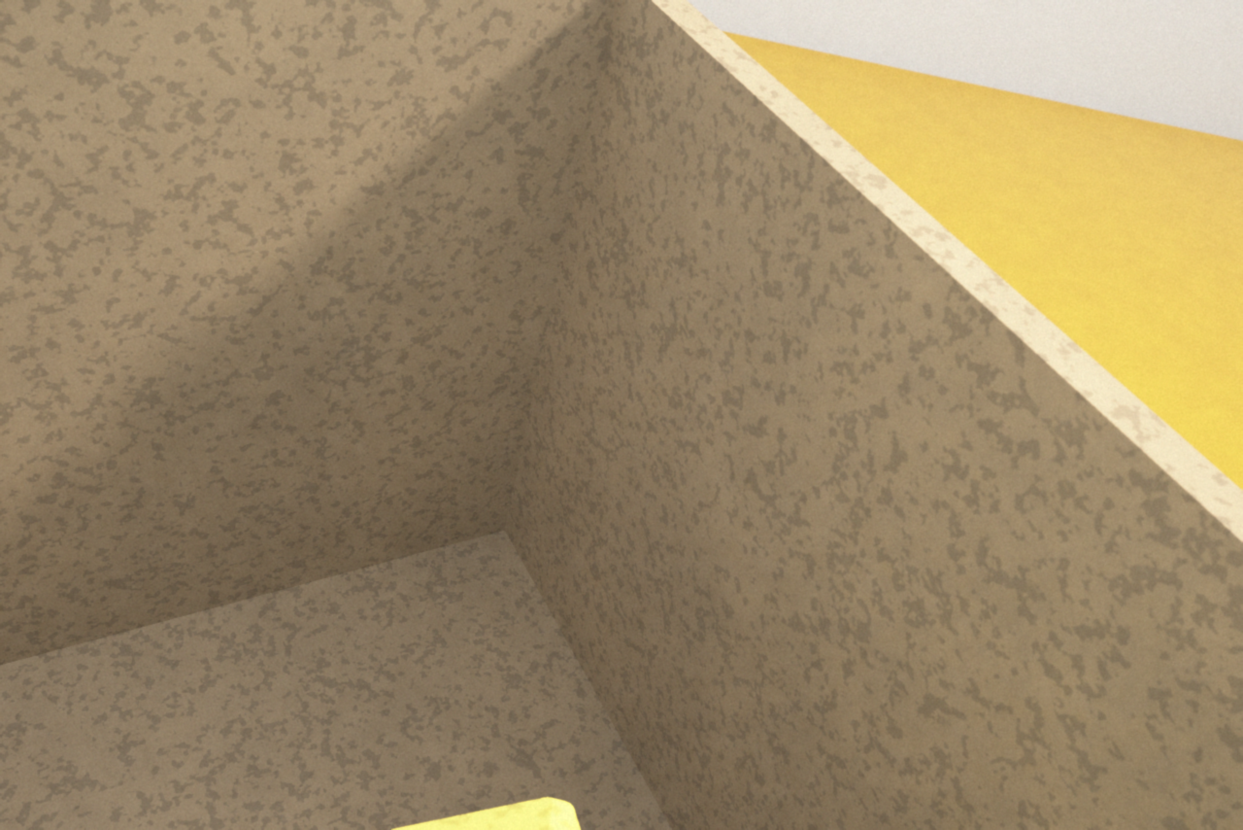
Can you tell me which is farther away, the spot at <1078, 828> or the spot at <1073, 96>? Answer: Probably the spot at <1073, 96>.
Tell me: the spot at <1023, 280> or the spot at <107, 664>, which is nearer the camera? Answer: Should be the spot at <107, 664>.
Distance of the spot at <778, 817> from the lens? Answer: Roughly 219 mm from the viewpoint.
What is the distance between the camera and the spot at <646, 680>? Answer: Somewhere near 259 mm.
The spot at <535, 182> is how far from the camera? Answer: That's 235 mm.
What's the as-the-crow-flies distance from the spot at <1078, 828> to the spot at <1023, 280>? Answer: Roughly 2283 mm in a straight line.
